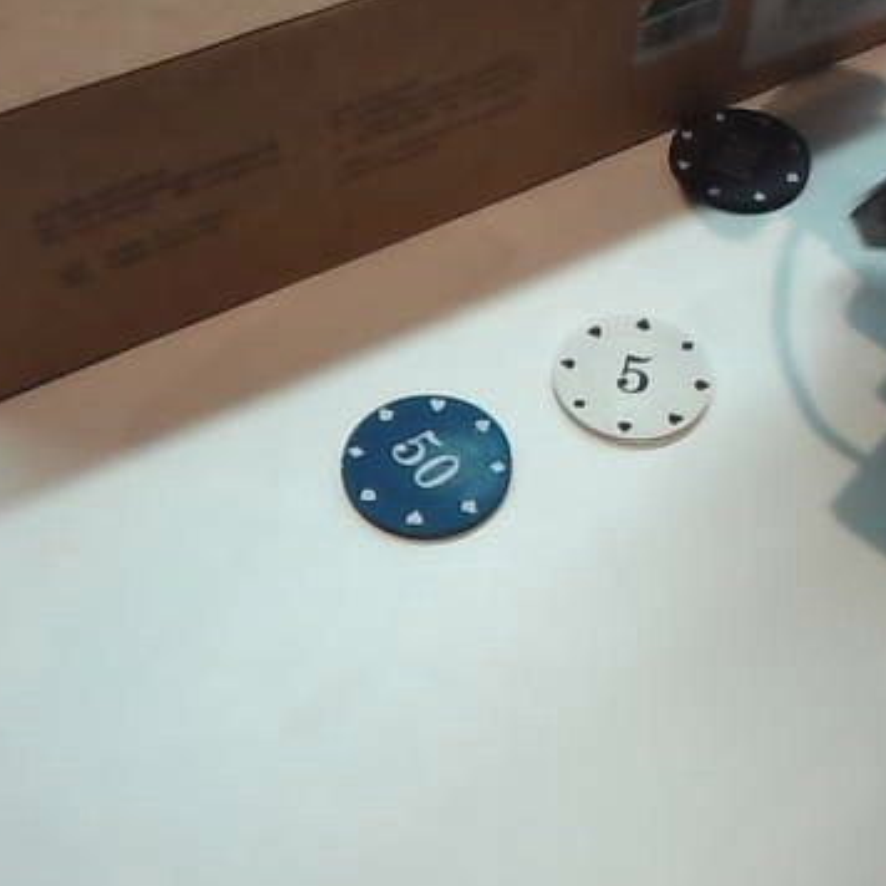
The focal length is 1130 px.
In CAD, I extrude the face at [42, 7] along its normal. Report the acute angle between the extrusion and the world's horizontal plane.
around 90°
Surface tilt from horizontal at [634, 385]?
around 1°
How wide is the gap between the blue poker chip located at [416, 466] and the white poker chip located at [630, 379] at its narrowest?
around 17 mm
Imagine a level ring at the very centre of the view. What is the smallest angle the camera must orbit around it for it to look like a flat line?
around 53°
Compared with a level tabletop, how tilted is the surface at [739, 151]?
around 1°
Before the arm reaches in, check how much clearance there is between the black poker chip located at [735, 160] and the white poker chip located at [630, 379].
around 46 mm
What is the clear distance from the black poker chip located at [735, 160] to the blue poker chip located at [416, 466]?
around 93 mm
